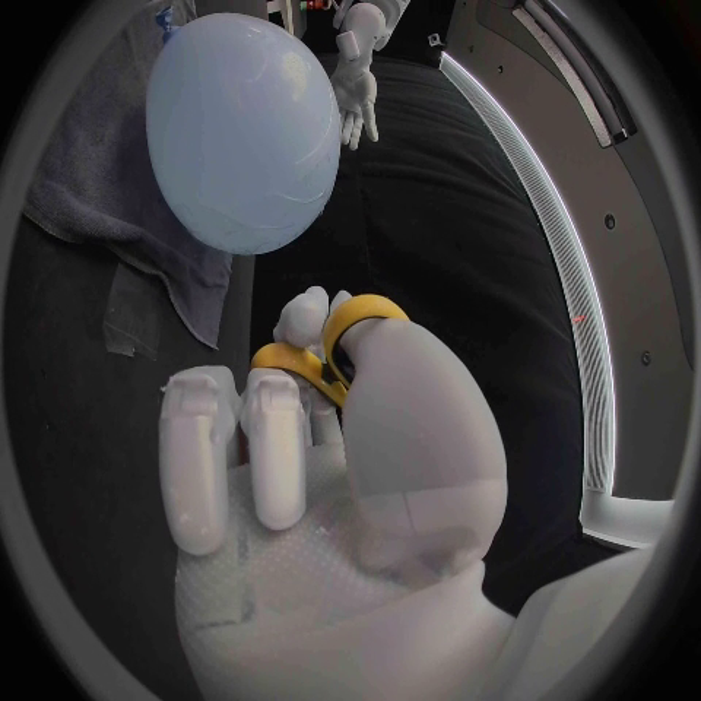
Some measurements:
Comparing the surface at (470, 320) and the surface at (193, 330), the more distant object is the surface at (470, 320).
The distance from the camera to the surface at (301, 168) comes out to 119 millimeters.
The surface at (479, 228) has a depth from the camera of 805 millimeters.
The distance of the surface at (301, 168) from the surface at (479, 228) is about 1079 millimeters.
Measured in 3D, the distance from the surface at (494, 253) to the surface at (174, 300) is 1190 millimeters.
The distance from the camera to the surface at (494, 253) comes out to 789 millimeters.
